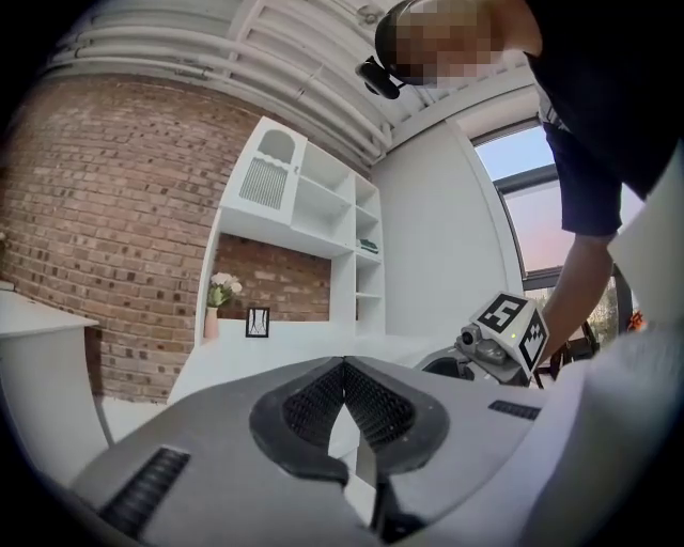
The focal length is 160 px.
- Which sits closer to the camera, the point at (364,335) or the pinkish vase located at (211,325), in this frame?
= pinkish vase located at (211,325)
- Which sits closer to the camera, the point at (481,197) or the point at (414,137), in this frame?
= point at (481,197)
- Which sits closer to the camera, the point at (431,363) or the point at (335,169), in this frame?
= point at (431,363)
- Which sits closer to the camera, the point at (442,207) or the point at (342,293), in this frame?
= point at (342,293)
